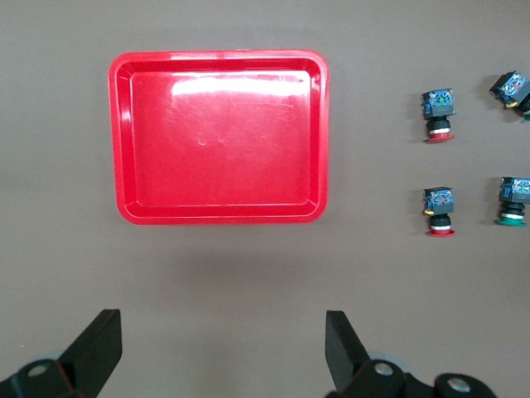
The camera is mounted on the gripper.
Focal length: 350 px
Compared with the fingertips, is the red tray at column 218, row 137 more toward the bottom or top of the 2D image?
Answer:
top
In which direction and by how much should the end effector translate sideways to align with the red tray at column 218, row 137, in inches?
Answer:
1.4 left
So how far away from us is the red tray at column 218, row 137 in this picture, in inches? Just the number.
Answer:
22.3
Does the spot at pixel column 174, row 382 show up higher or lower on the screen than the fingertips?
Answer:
lower
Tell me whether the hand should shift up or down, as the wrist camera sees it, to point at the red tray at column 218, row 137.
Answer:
up
